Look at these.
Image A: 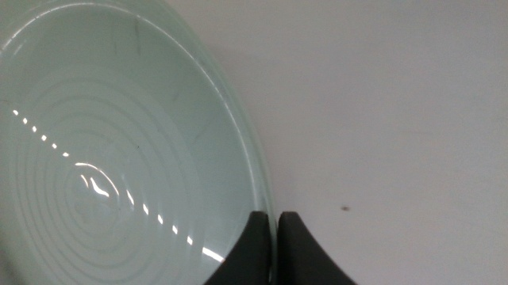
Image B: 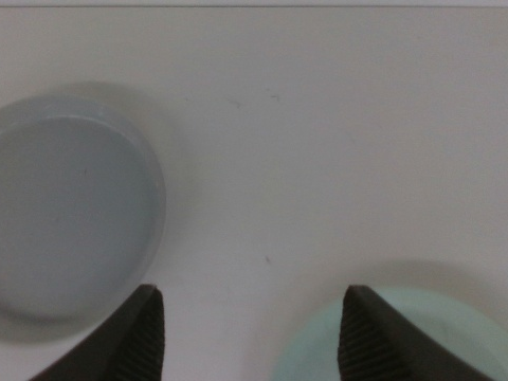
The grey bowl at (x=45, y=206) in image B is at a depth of 36.0cm.
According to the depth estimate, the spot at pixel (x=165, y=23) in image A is 22.4cm from the camera.
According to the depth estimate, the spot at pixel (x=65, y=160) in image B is 37.2cm from the camera.
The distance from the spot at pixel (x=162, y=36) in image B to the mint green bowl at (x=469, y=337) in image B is 32.4cm.
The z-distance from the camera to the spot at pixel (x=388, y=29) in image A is 18.9cm.
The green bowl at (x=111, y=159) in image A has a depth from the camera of 13.4cm.
